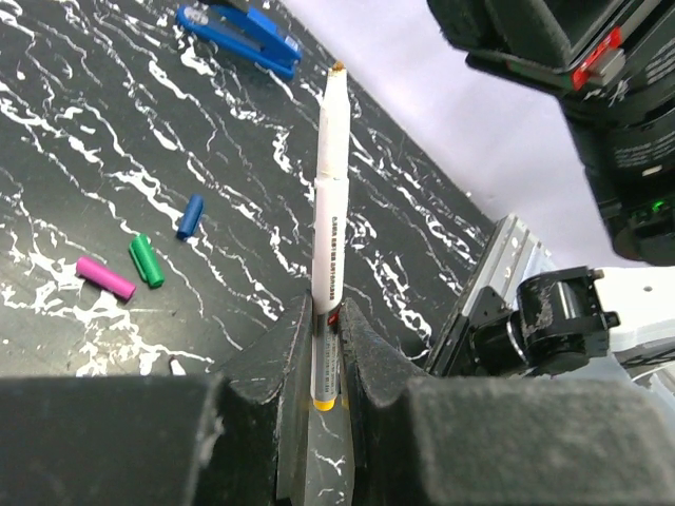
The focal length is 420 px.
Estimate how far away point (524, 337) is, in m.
0.393
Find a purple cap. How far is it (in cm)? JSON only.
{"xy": [88, 268], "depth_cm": 28.8}
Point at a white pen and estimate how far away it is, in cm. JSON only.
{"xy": [331, 183], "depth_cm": 11.6}
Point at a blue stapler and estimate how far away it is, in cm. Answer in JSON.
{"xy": [237, 26], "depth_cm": 50.9}
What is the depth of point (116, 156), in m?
0.355
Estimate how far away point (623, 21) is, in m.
0.126
